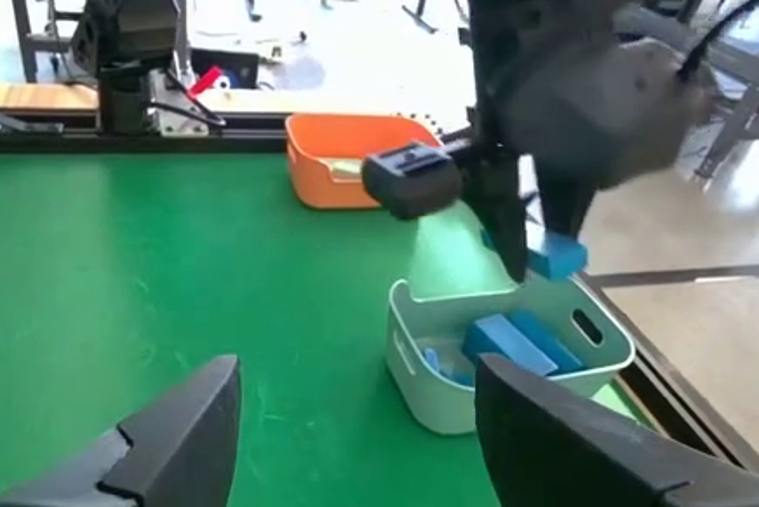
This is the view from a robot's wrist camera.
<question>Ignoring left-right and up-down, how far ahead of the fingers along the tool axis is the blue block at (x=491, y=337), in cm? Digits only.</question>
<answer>26.5</answer>
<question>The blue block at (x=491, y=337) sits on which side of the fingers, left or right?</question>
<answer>right</answer>
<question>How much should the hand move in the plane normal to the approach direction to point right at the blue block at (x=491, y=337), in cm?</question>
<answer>11.3 to the right, then 11.7 down</answer>
